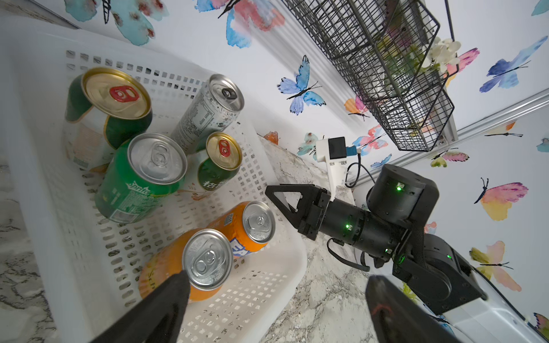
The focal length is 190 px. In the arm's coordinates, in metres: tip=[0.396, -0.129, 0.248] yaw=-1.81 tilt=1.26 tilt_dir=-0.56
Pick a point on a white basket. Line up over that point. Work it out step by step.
White basket: at (92, 253)
Where the gripper would land: (140, 314)
Offset right in the picture ≈ -0.069 m
Offset up in the picture ≈ 0.049 m
Picture right, in the arm's axes = (cos(yaw), sin(yaw)) = (cos(-1.81), sin(-1.81)) = (-0.237, -0.972)
Picture up, in the arm's axes = (-sin(yaw), cos(yaw)) = (0.972, -0.237)
Move = offset right × picture right + offset up × picture up = -0.069 × (-0.237, -0.972) + 0.049 × (0.972, -0.237) = (0.064, 0.055) m
Target = tip + move = (0.396, -0.129) + (0.064, 0.055) = (0.460, -0.074) m
Length of the move = √(0.064² + 0.055²) = 0.084 m
Lined up already (within 0.02 m)? 0.084 ≥ 0.02, so no
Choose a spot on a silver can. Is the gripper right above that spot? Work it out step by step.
Silver can: at (216, 106)
Where the gripper would land: (140, 314)
Offset right in the picture ≈ -0.029 m, ignoring height (the point only appears right of the landing spot because of the viewpoint)
Offset up in the picture ≈ 0.196 m
Picture right, in the arm's axes = (cos(yaw), sin(yaw)) = (cos(-1.81), sin(-1.81)) = (-0.237, -0.972)
Picture up, in the arm's axes = (-sin(yaw), cos(yaw)) = (0.972, -0.237)
Move = offset right × picture right + offset up × picture up = -0.029 × (-0.237, -0.972) + 0.196 × (0.972, -0.237) = (0.197, -0.018) m
Target = tip + move = (0.396, -0.129) + (0.197, -0.018) = (0.593, -0.147) m
Length of the move = √(0.197² + (-0.018)²) = 0.198 m
Lined up (within 0.02 m)? 0.198 ≥ 0.02, so no
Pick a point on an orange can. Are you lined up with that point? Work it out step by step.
Orange can: at (246, 224)
Where the gripper would land: (140, 314)
Offset right in the picture ≈ 0.052 m
Offset up in the picture ≈ 0.079 m
Picture right, in the arm's axes = (cos(yaw), sin(yaw)) = (cos(-1.81), sin(-1.81)) = (-0.237, -0.972)
Picture up, in the arm's axes = (-sin(yaw), cos(yaw)) = (0.972, -0.237)
Move = offset right × picture right + offset up × picture up = 0.052 × (-0.237, -0.972) + 0.079 × (0.972, -0.237) = (0.064, -0.069) m
Target = tip + move = (0.396, -0.129) + (0.064, -0.069) = (0.460, -0.198) m
Length of the move = √(0.064² + (-0.069)²) = 0.094 m
Lined up (within 0.02 m)? 0.094 ≥ 0.02, so no
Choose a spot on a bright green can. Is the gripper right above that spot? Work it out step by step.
Bright green can: at (147, 167)
Where the gripper would land: (140, 314)
Offset right in the picture ≈ -0.064 m, ignoring height (the point only appears right of the landing spot because of the viewpoint)
Offset up in the picture ≈ 0.099 m
Picture right, in the arm's axes = (cos(yaw), sin(yaw)) = (cos(-1.81), sin(-1.81)) = (-0.237, -0.972)
Picture up, in the arm's axes = (-sin(yaw), cos(yaw)) = (0.972, -0.237)
Move = offset right × picture right + offset up × picture up = -0.064 × (-0.237, -0.972) + 0.099 × (0.972, -0.237) = (0.111, 0.039) m
Target = tip + move = (0.396, -0.129) + (0.111, 0.039) = (0.507, -0.090) m
Length of the move = √(0.111² + 0.039²) = 0.118 m
Lined up (within 0.02 m)? 0.118 ≥ 0.02, so no
